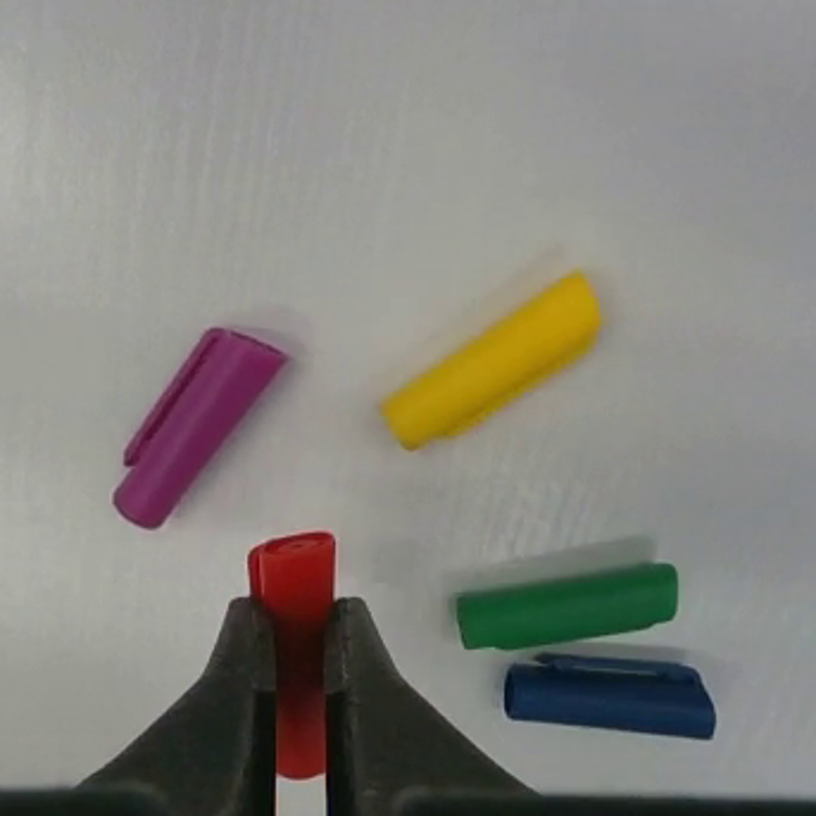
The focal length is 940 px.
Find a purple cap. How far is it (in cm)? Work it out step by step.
Pixel: (229, 369)
Endpoints: (122, 512), (252, 339)
Apparent span = sqrt((252 - 122)^2 + (512 - 339)^2) = 216 px
Actual span: about 4.1 cm
Depth = focal length * actual span / apparent span = 940 * 4.1 / 216 = 17.8 cm
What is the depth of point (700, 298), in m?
0.167
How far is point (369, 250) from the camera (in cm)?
16.5
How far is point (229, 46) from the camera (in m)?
0.153
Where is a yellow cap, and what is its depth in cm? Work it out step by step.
Pixel: (550, 329)
Endpoints: (396, 436), (596, 299)
Apparent span = sqrt((596 - 396)^2 + (436 - 299)^2) = 242 px
Actual span: about 4.2 cm
Depth = focal length * actual span / apparent span = 940 * 4.2 / 242 = 16.3 cm
